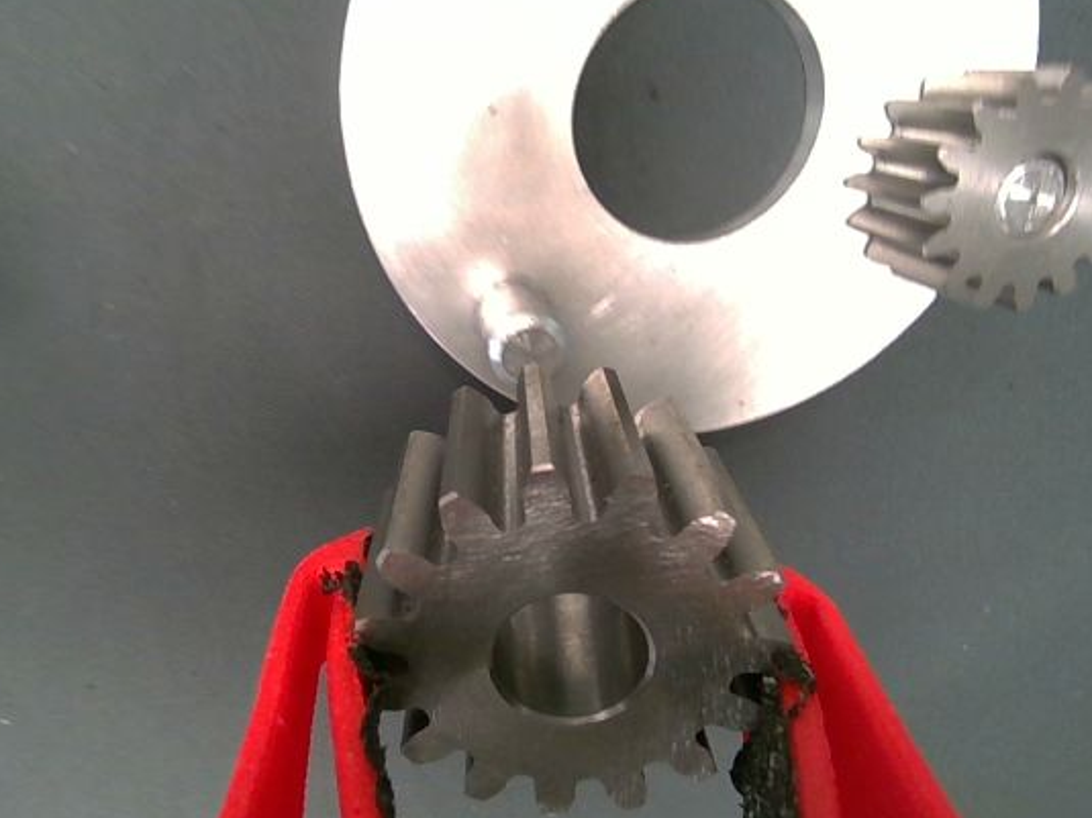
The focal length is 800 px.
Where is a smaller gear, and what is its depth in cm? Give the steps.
Pixel: (984, 209)
Opposite edges: (979, 74), (979, 304)
Span in the image = 304 - 74 = 230 px
Physical span ~ 4.5 cm
Depth = focal length * physical span / span in the image = 800 * 4.5 / 230 = 15.7 cm
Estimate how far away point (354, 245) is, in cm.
16.8
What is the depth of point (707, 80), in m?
0.162
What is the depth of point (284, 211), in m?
0.164
